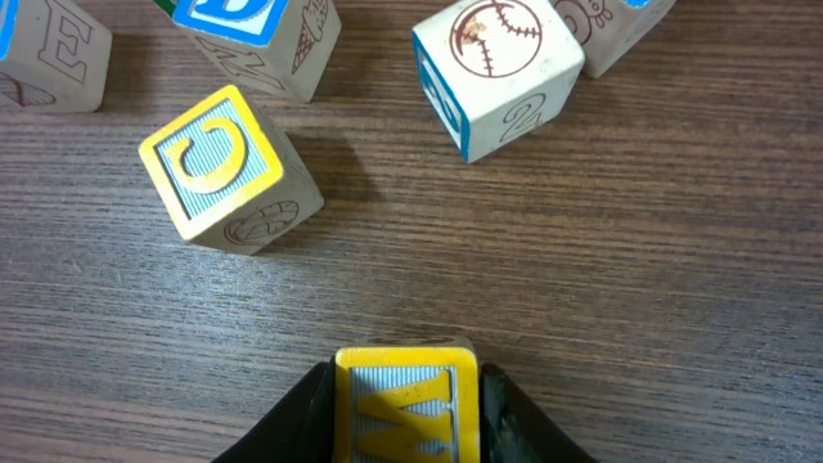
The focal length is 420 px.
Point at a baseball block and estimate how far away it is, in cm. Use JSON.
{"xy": [233, 180], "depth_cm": 9.8}
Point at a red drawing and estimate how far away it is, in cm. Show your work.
Position in the image: (495, 39)
Endpoints: (450, 39), (542, 39)
Apparent size = 542 − 450 = 92 px
Physical size ≈ 2.1 cm
Distance = focal length × physical size / apparent size = 420 × 2.1 / 92 = 9.6 cm
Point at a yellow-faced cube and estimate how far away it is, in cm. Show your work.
Position in the image: (406, 390)
Endpoints: (336, 399), (479, 399)
Apparent size = 479 − 336 = 143 px
Physical size ≈ 2.8 cm
Distance = focal length × physical size / apparent size = 420 × 2.8 / 143 = 8.2 cm
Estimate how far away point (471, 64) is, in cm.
9.6
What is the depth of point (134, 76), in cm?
14.3
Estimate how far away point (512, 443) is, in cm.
6.6
